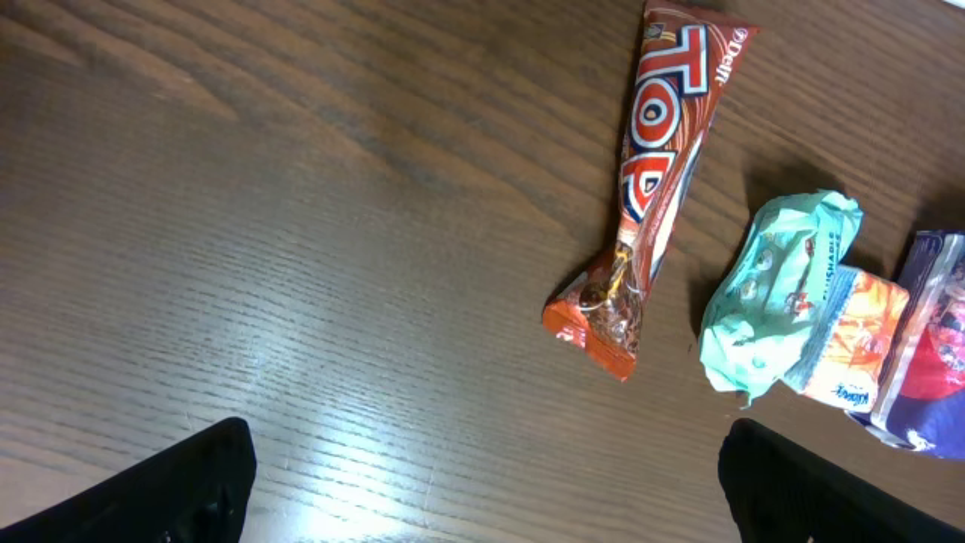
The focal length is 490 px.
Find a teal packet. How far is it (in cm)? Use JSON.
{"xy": [769, 300], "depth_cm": 24.2}
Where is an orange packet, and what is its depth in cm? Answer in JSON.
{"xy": [695, 39], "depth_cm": 21.5}
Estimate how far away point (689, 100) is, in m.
0.215
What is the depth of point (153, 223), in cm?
21.7
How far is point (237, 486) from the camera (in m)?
0.090
